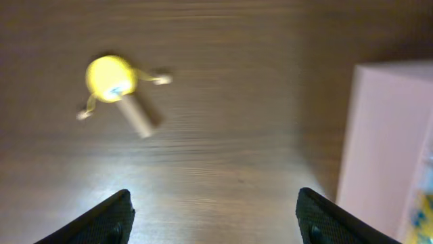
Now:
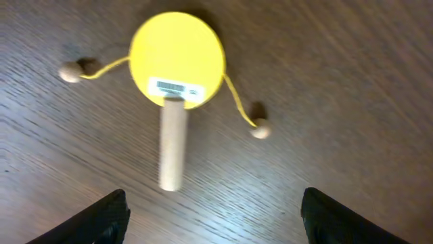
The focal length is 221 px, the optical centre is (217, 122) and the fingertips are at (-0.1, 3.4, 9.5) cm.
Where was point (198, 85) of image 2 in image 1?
[124, 80]
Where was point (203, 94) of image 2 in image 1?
[129, 83]
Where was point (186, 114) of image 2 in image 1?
[131, 97]
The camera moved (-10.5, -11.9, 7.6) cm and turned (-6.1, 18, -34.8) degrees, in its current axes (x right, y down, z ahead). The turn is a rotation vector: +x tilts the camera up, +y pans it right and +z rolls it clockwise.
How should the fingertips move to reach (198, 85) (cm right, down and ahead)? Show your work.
In image 1: (124, 80)
Lens distortion: small
With the camera's turn undone = (124, 80) rotated by (6.1, -18, 34.8) degrees = (87, -34)
Parallax in y = -34 - 85 = -119 px
Pixels from centre = -34 - 122 = -156 px
Depth = (focal length * move down - pixels from centre * move ahead) / parallax = (221 * (-11.9) - (-156) * 7.6) / (-119) = (-2629.9 - (-1185.6)) / (-119) = -1444.3 / (-119) = 12.1 cm
Right of the camera = (x - centre x) * depth / focal length = (198 - 217) * 12.1 / 221 = -1.0 cm
Down from the camera = (y - centre y) * depth / focal length = (85 - 122) * 12.1 / 221 = -2.0 cm
From the fingertips = (right, down, depth) - fingertips = (-1.0, -2.0, 12.1) - (-0.1, 3.4, 9.5) = (-0.9, -5.4, 2.6) cm
Between the fingers? no
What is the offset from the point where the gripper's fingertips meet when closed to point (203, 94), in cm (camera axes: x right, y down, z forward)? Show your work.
In image 1: (129, 83)
Lens distortion: small
With the camera's turn undone = (129, 83) rotated by (6.1, -18, 34.8) degrees = (91, -27)
Parallax in y = -27 - 94 = -121 px
Pixels from centre = -27 - 122 = -149 px
Depth = (focal length * move down - pixels from centre * move ahead) / parallax = (221 * (-11.9) - (-149) * 7.6) / (-121) = (-2629.9 - (-1132.4)) / (-121) = -1497.5 / (-121) = 12.4 cm
Right of the camera = (x - centre x) * depth / focal length = (203 - 217) * 12.4 / 221 = -0.8 cm
Down from the camera = (y - centre y) * depth / focal length = (94 - 122) * 12.4 / 221 = -1.6 cm
From the fingertips = (right, down, depth) - fingertips = (-0.8, -1.6, 12.4) - (-0.1, 3.4, 9.5) = (-0.7, -5.0, 2.9) cm
Between the fingers? no
